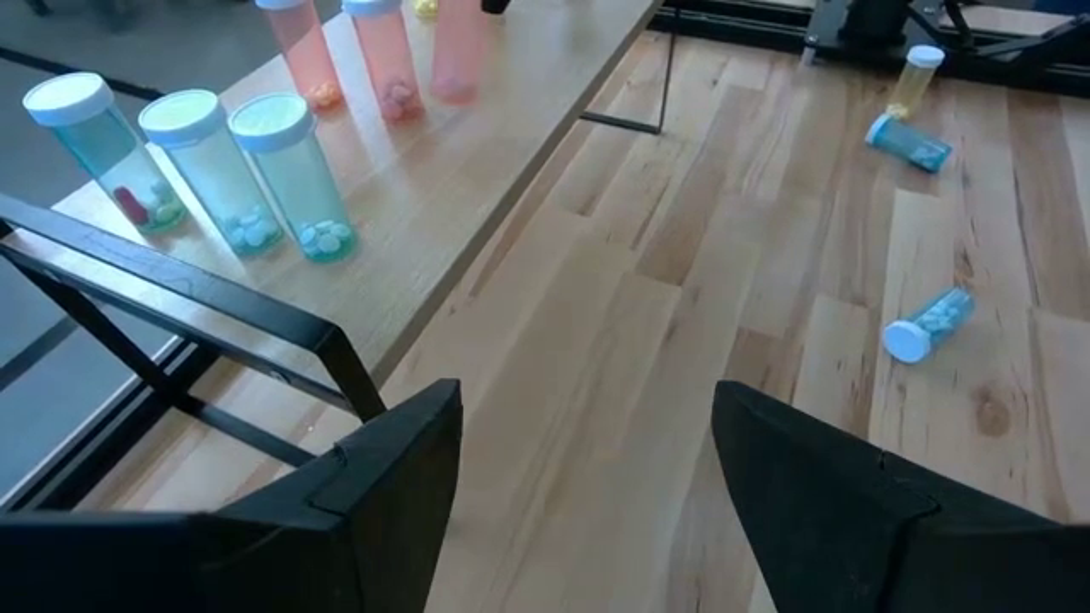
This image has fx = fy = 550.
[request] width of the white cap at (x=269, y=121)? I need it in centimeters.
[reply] Around 2.7 centimeters across.
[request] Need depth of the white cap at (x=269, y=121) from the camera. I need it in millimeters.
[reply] Around 193 millimeters.
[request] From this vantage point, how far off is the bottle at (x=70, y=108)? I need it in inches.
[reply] The camera is 7.7 inches from the bottle at (x=70, y=108).
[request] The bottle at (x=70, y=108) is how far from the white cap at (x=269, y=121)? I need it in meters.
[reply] Close to 0.074 meters.
